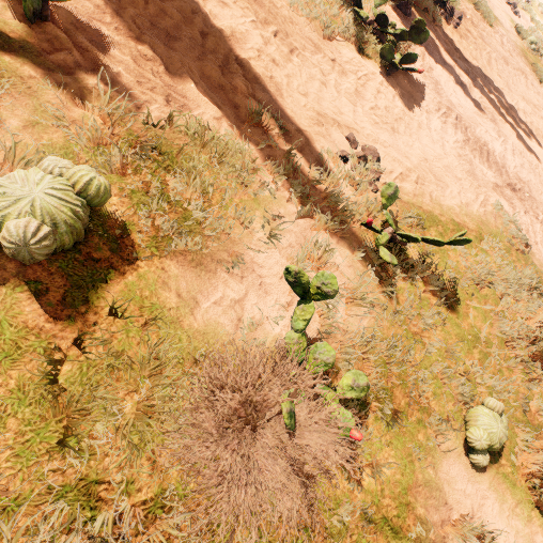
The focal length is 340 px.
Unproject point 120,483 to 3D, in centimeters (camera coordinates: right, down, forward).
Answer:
(-56, 79, 123)

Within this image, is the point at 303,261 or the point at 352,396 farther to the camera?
the point at 303,261

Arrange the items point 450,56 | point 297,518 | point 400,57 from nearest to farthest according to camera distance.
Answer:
point 297,518 → point 400,57 → point 450,56

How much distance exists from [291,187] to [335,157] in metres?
0.74

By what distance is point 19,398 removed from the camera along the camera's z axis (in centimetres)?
122

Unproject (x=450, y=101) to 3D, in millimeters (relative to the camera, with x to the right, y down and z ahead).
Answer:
(2519, -2379, 4915)

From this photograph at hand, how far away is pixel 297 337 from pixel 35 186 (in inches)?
51.7

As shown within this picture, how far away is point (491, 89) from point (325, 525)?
7279 millimetres

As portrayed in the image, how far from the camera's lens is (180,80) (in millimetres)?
2508

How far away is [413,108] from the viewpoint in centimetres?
419

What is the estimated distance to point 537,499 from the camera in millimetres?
2287

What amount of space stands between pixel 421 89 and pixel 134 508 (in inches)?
209

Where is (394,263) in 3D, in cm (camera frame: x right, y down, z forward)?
(87, -5, 241)

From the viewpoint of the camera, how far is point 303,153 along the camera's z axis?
2.84 meters

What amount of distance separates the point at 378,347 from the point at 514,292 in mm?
2148

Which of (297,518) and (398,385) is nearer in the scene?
(297,518)

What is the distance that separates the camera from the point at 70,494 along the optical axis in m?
1.17

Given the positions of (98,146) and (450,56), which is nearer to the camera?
(98,146)

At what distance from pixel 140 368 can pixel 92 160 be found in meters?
1.11

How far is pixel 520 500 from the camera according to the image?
2264mm

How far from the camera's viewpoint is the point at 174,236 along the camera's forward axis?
189 cm

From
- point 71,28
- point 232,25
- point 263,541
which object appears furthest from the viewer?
point 232,25

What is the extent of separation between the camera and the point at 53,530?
3.56ft
